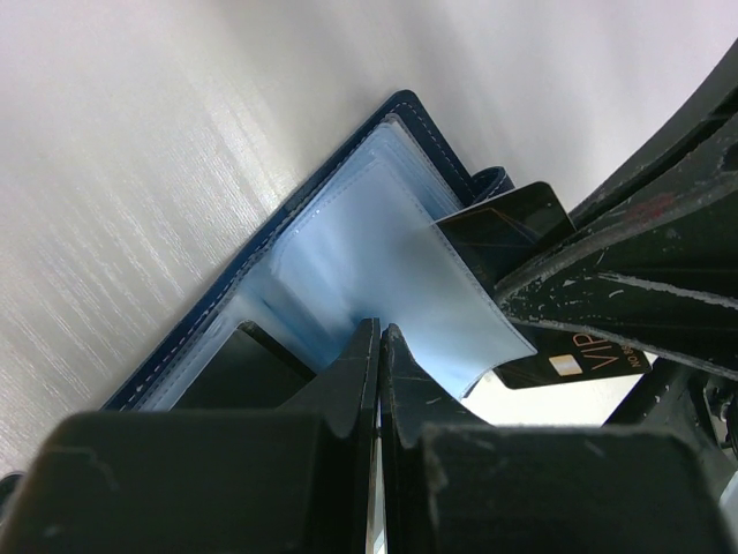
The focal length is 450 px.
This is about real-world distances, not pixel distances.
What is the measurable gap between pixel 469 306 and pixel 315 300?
0.174 feet

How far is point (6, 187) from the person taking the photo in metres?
0.103

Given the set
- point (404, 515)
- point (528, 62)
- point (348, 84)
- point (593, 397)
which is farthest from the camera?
point (593, 397)

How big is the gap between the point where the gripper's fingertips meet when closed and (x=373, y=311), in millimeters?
8

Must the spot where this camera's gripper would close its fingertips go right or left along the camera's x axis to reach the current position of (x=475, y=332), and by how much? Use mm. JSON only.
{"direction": "right", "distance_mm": 35}

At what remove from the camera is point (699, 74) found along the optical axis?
0.237 metres

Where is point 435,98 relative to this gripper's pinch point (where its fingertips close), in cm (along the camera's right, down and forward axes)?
(2.0, -8.2, 0.8)

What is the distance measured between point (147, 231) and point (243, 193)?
2.8cm

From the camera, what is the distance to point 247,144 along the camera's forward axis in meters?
0.128

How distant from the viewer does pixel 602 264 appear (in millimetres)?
119

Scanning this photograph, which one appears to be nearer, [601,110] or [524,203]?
[524,203]

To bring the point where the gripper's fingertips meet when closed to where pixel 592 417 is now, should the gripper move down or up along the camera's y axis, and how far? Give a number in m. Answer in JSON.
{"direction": "down", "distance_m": 0.053}

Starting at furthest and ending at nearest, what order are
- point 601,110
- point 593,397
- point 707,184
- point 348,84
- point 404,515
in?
point 593,397, point 601,110, point 348,84, point 707,184, point 404,515

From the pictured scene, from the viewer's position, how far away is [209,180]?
125 millimetres

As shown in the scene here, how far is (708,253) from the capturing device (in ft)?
0.346

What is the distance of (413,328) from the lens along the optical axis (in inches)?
6.15

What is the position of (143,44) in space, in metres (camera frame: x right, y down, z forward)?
(-0.058, -0.059, 0.112)

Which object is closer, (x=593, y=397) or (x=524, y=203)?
(x=524, y=203)

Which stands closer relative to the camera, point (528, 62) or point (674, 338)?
point (674, 338)

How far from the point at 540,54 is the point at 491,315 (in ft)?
0.354

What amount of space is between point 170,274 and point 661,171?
130 millimetres

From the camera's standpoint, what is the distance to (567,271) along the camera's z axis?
4.92 inches

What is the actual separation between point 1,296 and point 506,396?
178 millimetres

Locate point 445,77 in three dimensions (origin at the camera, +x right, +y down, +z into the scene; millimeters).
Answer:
(25, -70, 158)

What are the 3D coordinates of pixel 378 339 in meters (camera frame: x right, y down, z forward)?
(0.001, 0.017, 0.126)

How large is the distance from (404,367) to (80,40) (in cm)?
10.9

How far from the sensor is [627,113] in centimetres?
21.1
